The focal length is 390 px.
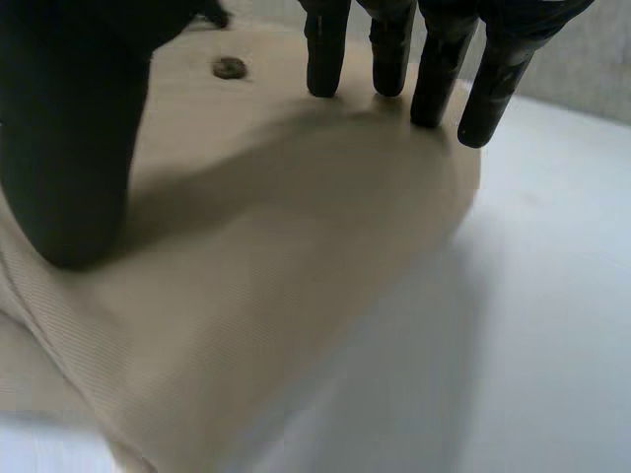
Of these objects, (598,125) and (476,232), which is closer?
(476,232)

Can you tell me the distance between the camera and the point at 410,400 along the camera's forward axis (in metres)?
0.21

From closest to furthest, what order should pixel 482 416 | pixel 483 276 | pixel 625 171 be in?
1. pixel 482 416
2. pixel 483 276
3. pixel 625 171

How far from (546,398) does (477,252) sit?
0.12 m

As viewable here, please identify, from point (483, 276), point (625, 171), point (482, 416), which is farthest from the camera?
point (625, 171)

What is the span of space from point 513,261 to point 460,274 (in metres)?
0.05

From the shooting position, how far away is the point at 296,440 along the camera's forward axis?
19.6cm

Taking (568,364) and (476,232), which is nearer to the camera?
(568,364)

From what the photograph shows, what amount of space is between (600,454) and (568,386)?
0.04 metres

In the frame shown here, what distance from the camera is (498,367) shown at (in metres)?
0.23

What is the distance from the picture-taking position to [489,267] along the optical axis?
0.959 ft

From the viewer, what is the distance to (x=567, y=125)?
1.543ft

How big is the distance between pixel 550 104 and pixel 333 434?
522 mm

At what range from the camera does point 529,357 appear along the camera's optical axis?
0.768 ft

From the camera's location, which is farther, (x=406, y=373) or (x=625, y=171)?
(x=625, y=171)

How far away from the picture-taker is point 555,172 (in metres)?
0.39

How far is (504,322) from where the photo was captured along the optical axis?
25.4 centimetres

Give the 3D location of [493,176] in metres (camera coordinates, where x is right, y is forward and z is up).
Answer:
(0.179, 0.381, 0.056)

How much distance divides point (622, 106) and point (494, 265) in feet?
1.17

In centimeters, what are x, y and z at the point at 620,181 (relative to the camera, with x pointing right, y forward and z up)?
(30.3, 37.8, 5.1)

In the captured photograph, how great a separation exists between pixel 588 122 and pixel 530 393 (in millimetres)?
415

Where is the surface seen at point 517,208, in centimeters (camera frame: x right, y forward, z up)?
(18.3, 34.4, 2.2)

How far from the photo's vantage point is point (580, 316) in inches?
10.07
